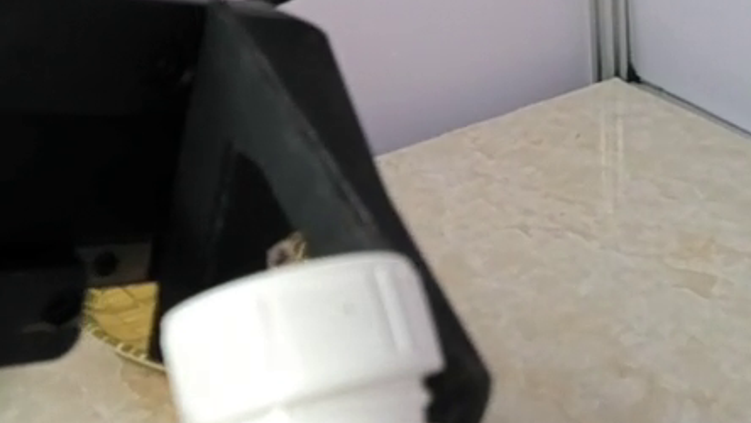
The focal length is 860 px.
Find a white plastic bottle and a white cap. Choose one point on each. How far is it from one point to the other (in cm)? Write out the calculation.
White plastic bottle: pixel (298, 364), depth ~ 7.8 cm
White cap: pixel (283, 335), depth ~ 8.0 cm
Difference in the image plane ~ 0.3 cm
Depth difference = 8.0 - 7.8 = 0.2 cm
Total distance = sqrt(difference in the image plane**2 + depth difference**2) = sqrt(0.3**2 + 0.2**2) = 0.4 cm
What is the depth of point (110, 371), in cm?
60.7
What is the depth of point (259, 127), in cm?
13.2
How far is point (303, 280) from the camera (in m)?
0.08
